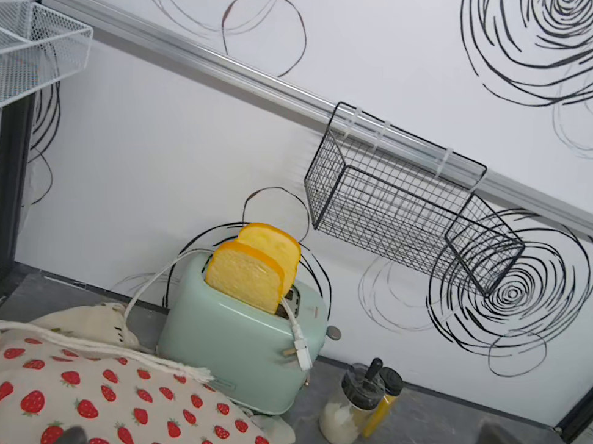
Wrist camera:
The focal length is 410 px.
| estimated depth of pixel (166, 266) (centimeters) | 71.5 |
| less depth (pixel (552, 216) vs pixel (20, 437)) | pixel (20, 437) |
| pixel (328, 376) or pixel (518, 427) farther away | pixel (518, 427) |
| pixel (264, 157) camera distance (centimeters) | 65.5 |
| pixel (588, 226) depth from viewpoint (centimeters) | 69.4 |
